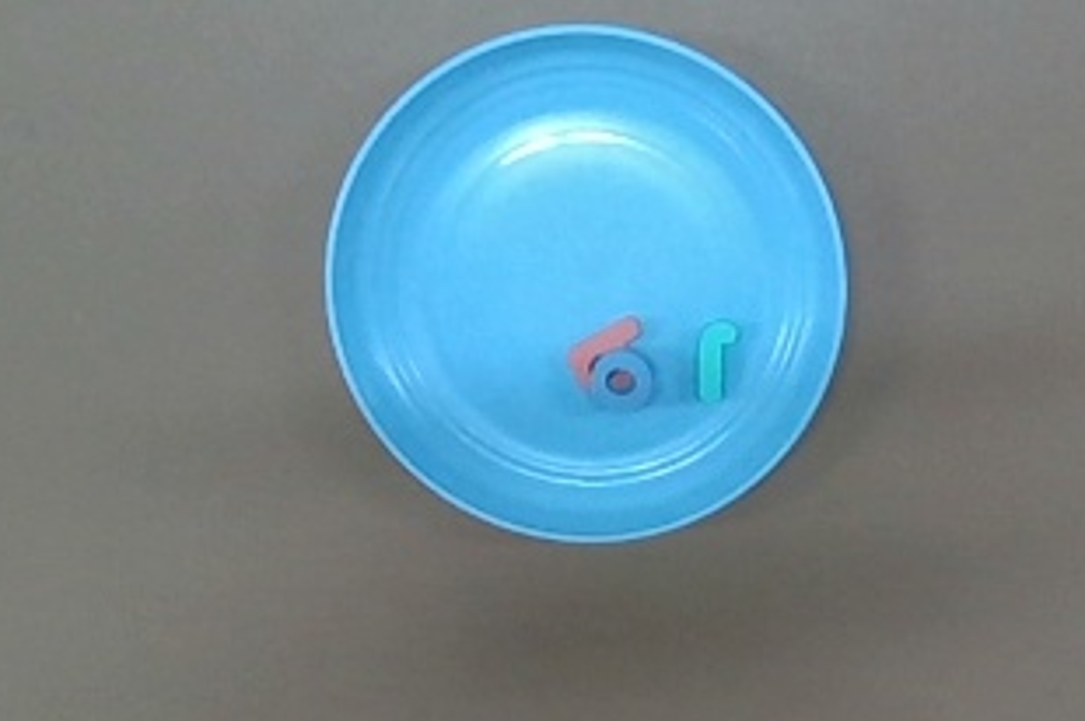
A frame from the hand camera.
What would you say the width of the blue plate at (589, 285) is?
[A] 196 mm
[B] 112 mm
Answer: A
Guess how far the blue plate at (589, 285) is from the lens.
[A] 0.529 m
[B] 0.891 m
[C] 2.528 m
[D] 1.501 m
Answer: A
